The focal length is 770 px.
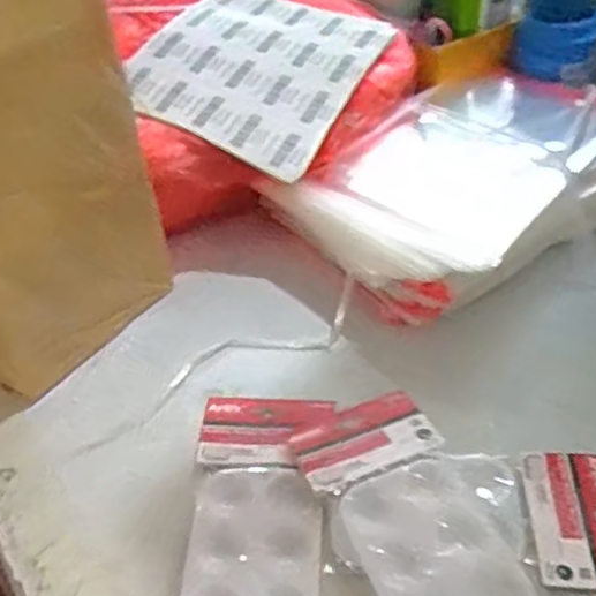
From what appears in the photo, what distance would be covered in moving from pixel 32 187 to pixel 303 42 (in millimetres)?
343

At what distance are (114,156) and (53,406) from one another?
20.4 centimetres

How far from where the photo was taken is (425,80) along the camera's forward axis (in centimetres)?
84.1

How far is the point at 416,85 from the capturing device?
2.764 feet

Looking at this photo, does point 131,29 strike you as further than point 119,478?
Yes

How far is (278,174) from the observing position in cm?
67.8

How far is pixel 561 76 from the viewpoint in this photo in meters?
0.825

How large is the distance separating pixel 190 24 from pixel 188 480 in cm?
45.5

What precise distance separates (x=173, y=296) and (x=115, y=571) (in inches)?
10.21

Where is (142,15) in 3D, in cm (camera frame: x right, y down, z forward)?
(-15.9, -28.8, 78.7)

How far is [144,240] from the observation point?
649mm

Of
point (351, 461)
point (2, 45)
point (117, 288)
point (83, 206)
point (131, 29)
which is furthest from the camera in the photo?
point (131, 29)

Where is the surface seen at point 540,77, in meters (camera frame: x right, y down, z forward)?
(0.262, -0.238, 0.836)

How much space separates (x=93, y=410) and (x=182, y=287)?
14.6cm

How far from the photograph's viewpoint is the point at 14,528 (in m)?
0.528

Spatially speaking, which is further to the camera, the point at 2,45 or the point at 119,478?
the point at 119,478

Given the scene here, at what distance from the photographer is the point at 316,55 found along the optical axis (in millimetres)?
753

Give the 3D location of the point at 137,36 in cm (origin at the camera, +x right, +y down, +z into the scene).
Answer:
(-15.9, -25.9, 76.3)

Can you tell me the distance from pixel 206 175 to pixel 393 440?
298 mm

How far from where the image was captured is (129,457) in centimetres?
56.8

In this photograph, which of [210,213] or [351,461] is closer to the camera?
[351,461]

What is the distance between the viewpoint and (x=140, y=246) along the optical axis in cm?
64.7

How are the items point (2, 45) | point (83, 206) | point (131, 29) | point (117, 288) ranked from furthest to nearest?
point (131, 29) > point (117, 288) > point (83, 206) > point (2, 45)
